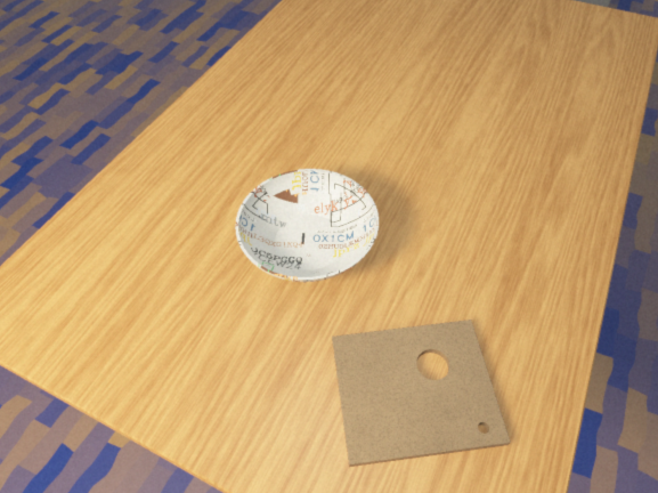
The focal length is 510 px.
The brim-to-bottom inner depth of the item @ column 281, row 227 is 1.7 inches.
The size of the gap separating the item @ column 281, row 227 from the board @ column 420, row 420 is 2.5 inches.
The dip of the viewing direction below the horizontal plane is 53 deg.
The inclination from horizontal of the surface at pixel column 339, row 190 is 52 deg.
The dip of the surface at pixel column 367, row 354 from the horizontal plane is 0 deg.
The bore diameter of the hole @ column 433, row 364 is 1.4 inches.
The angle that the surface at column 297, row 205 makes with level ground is 37 deg.
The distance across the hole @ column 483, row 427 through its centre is 0.4 inches.
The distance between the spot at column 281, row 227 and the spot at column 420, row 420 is 11.5 inches.
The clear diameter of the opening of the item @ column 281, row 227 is 6.5 inches.
